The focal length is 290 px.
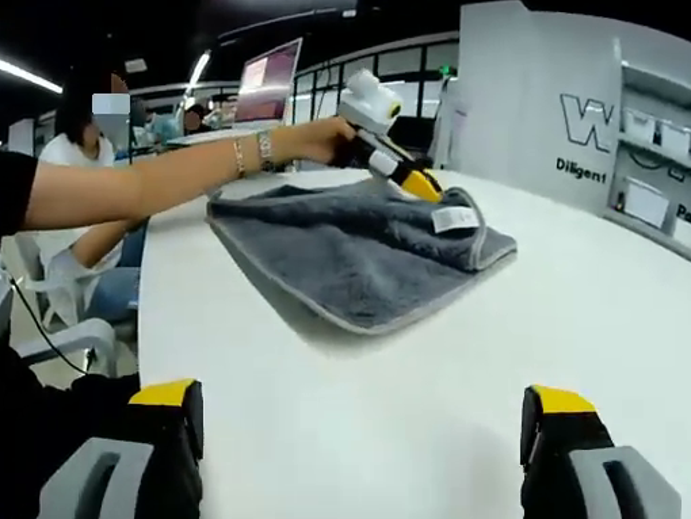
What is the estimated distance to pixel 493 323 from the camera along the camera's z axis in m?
0.199

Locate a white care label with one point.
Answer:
(455, 218)

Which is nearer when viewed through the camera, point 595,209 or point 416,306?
point 416,306

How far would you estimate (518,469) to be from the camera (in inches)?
3.50

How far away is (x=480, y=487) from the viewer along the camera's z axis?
85mm

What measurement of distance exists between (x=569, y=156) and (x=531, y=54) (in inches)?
42.15

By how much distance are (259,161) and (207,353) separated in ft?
0.891

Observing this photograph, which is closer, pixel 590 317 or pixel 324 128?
pixel 590 317

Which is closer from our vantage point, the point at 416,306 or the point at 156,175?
the point at 416,306

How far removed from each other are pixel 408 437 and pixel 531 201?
88.4 centimetres

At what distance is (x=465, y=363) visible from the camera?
16.1 centimetres

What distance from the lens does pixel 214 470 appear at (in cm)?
9.0

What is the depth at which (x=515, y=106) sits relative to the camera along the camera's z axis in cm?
209.2

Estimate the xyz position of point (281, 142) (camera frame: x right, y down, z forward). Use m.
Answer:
(-0.085, -0.153, 0.348)

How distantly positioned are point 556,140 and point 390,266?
2730mm

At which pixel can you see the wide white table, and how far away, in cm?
(449, 435), 11.5 cm

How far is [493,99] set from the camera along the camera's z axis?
2.215 meters

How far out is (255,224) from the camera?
0.356m

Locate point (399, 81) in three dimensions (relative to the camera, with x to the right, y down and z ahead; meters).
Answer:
(0.805, -2.727, 3.725)
